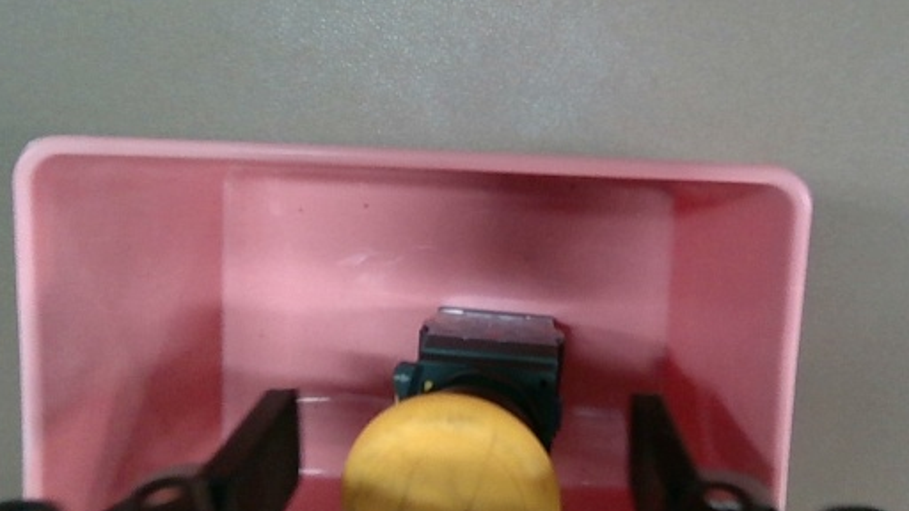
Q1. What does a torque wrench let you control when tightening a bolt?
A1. How tightly it's turned

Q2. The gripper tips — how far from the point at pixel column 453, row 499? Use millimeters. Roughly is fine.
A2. 49mm.

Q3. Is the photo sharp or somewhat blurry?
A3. Somewhat blurry

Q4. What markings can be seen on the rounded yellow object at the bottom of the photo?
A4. It has thin, faint darker lines running across it.

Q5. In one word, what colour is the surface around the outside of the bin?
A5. Grey

